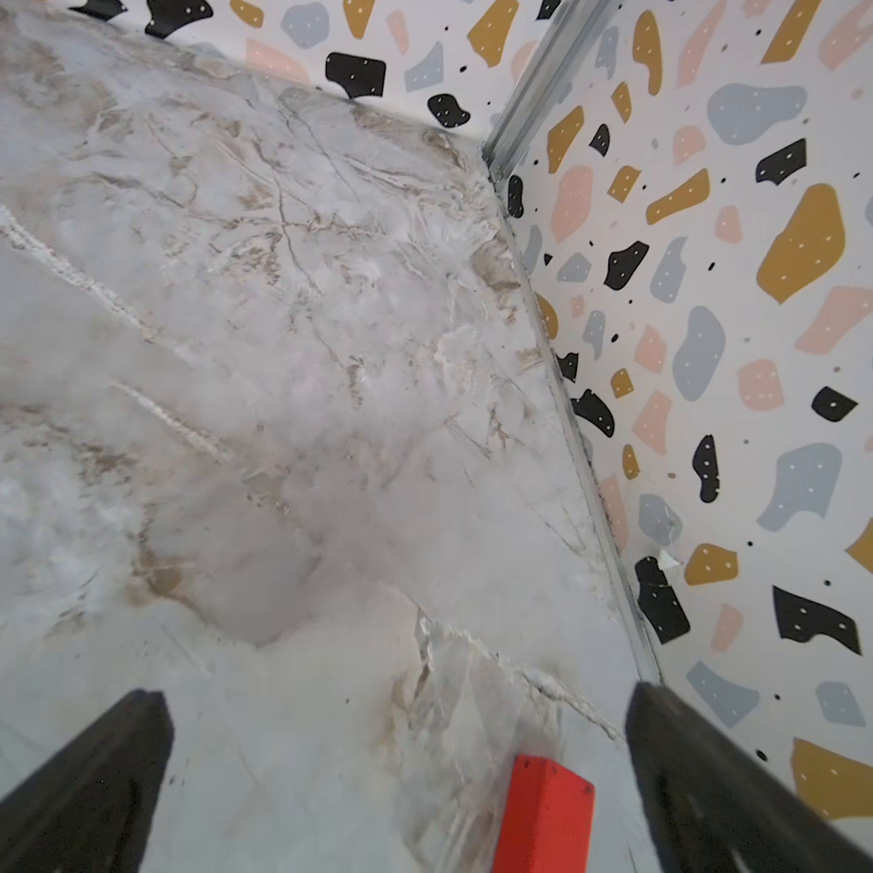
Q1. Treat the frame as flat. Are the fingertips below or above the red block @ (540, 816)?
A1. Above.

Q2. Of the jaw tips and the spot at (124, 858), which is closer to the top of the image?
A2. The jaw tips.

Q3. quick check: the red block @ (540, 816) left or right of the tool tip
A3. Right.

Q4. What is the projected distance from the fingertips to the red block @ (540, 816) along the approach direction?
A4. 62 mm.

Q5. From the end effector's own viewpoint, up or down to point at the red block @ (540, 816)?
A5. Down.

